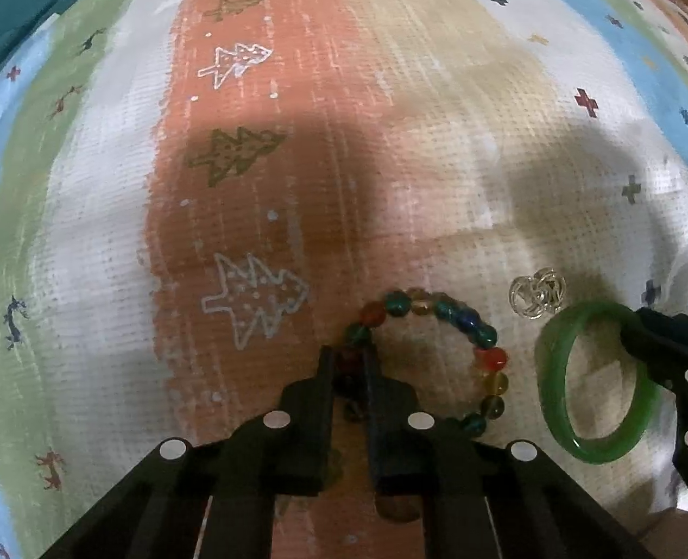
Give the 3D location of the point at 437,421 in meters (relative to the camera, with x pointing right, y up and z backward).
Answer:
(0.023, -0.036, -0.077)

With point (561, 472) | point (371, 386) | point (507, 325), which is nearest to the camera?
point (561, 472)

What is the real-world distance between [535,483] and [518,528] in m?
0.011

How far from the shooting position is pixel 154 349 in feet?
0.363

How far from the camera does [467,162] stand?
12.7 centimetres

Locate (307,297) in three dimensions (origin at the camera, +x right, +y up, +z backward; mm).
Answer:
(-13, -6, -117)

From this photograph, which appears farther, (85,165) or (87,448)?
(85,165)

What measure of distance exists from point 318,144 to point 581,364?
14.2 cm

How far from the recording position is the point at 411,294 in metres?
0.116

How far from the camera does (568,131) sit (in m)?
0.128

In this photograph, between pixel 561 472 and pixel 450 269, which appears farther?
pixel 450 269

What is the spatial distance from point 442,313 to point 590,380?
0.242 ft

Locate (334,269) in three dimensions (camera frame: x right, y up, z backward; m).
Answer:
(-0.003, 0.004, -0.120)

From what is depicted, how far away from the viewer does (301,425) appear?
0.078 metres

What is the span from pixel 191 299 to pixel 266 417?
60 mm

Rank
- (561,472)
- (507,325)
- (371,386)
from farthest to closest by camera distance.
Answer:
(507,325) → (371,386) → (561,472)

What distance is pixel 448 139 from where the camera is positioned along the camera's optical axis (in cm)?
12.9

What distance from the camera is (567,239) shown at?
11.9 centimetres

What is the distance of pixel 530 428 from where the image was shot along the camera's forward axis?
0.103m

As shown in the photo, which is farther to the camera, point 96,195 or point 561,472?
point 96,195

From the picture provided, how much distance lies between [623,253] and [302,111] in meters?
0.163

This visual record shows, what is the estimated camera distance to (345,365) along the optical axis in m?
0.110

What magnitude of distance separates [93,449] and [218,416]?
0.069 metres
